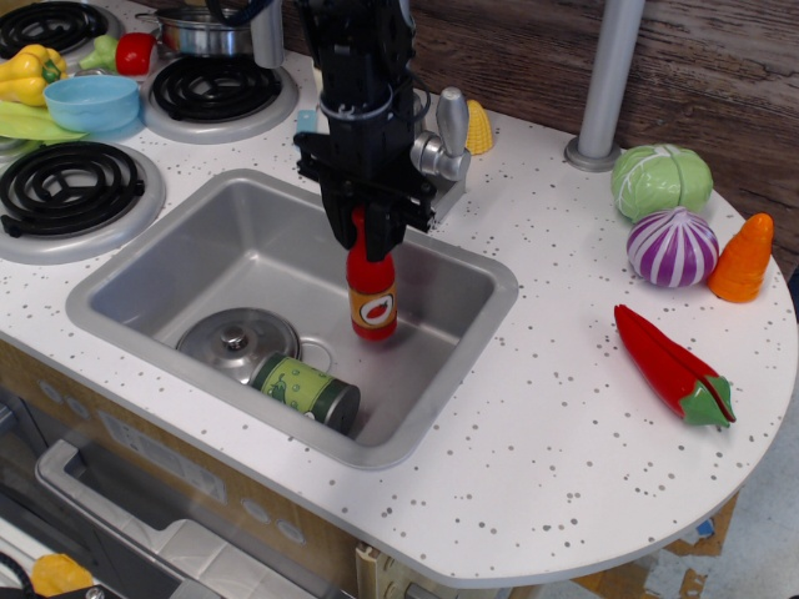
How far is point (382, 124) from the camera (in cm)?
42.0
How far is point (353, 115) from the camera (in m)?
0.400
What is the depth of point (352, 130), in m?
0.415
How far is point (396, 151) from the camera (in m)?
0.445
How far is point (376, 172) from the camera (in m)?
0.437
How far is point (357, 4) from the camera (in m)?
0.342
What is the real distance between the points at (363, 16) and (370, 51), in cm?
2.6
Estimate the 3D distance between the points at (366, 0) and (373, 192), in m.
0.129
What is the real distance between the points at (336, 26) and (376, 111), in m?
0.048
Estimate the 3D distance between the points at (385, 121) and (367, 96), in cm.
2.7
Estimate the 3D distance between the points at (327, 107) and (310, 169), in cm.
7.4
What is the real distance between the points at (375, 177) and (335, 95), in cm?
5.4
